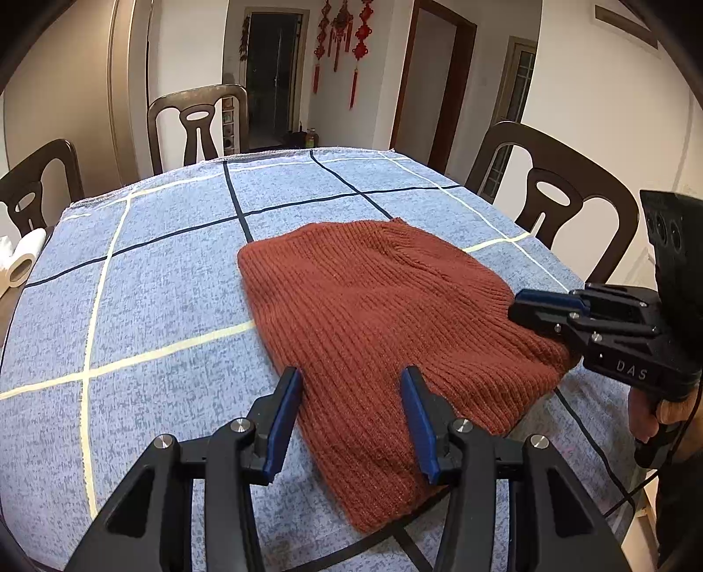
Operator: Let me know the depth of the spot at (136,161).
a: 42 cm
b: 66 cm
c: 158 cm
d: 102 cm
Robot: b
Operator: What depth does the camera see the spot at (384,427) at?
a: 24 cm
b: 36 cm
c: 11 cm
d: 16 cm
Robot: c
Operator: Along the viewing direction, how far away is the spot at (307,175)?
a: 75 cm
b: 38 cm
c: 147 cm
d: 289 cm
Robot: b
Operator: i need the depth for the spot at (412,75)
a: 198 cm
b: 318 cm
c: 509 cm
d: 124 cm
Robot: a
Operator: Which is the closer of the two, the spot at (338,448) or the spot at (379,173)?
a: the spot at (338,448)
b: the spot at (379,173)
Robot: a
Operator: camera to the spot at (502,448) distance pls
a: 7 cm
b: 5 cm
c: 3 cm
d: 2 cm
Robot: a
